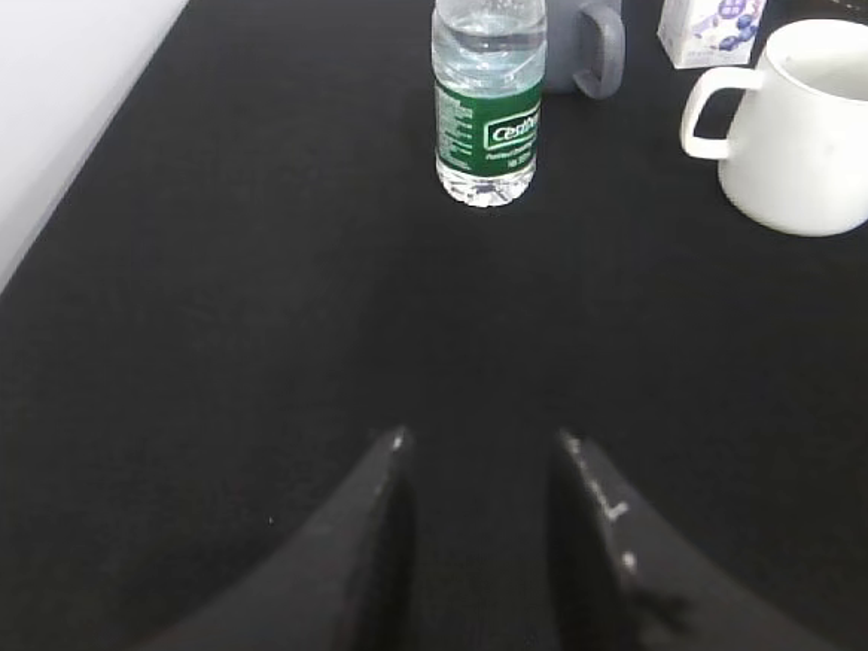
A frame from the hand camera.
1. What offset, measured in the gripper's frame, separates the fingertips from the cup at (827, 118)? Answer in centimetres. Digits only. Positive means right and up and forward.
[17.4, 2.3, 27.3]
